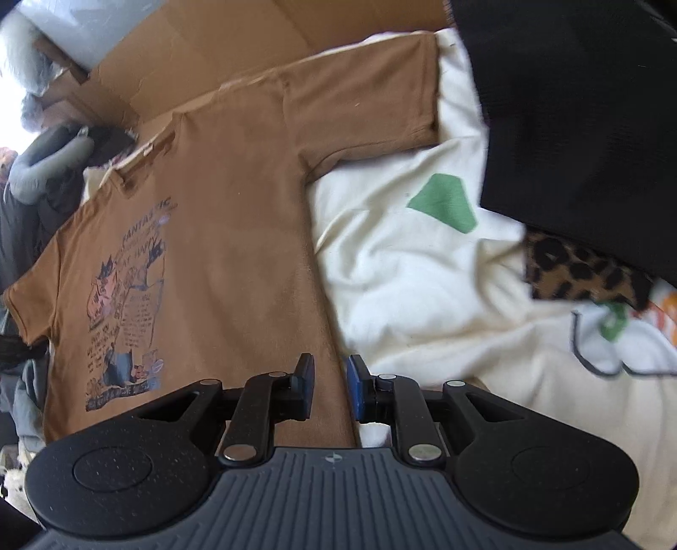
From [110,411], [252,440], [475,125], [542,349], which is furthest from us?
[110,411]

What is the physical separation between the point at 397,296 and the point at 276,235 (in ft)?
0.39

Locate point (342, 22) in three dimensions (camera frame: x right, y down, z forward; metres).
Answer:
(0.004, -0.381, 0.330)

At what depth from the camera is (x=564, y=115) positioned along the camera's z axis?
12.4 centimetres

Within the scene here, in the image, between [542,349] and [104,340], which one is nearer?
[542,349]

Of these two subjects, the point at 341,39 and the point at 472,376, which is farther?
the point at 341,39

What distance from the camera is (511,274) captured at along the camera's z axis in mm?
178

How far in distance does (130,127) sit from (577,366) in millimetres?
983

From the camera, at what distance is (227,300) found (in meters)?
0.26

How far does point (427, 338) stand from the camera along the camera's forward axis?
0.612ft

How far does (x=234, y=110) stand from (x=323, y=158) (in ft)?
0.72

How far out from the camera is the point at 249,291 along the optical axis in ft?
0.84

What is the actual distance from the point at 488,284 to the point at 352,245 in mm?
103

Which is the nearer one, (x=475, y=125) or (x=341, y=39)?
(x=475, y=125)

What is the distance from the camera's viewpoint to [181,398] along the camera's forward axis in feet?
0.25

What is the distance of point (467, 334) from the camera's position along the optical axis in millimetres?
174

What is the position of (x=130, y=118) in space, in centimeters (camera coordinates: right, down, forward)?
(-54.5, -44.5, 60.1)

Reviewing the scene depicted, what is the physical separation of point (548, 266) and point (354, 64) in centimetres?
30.4

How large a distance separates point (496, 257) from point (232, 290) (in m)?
0.21

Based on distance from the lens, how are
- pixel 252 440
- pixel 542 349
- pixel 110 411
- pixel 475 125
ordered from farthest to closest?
1. pixel 110 411
2. pixel 475 125
3. pixel 542 349
4. pixel 252 440

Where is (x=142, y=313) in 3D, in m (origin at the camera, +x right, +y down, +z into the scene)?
(-0.224, 0.027, 0.310)

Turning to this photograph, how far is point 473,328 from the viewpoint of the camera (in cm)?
17.2

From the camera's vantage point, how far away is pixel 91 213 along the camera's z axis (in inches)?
18.44
